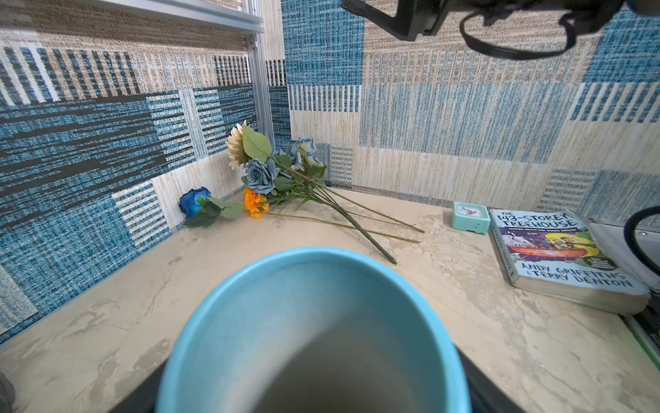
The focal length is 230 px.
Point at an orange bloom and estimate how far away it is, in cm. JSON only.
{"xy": [255, 203], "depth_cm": 51.5}
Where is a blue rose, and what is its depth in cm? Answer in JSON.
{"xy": [195, 202], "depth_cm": 50.4}
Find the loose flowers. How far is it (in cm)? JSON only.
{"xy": [285, 175], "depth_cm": 53.6}
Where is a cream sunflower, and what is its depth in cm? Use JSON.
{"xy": [235, 146], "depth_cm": 51.4}
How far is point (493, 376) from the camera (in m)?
0.24
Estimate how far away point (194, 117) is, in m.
0.53
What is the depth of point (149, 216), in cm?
46.7
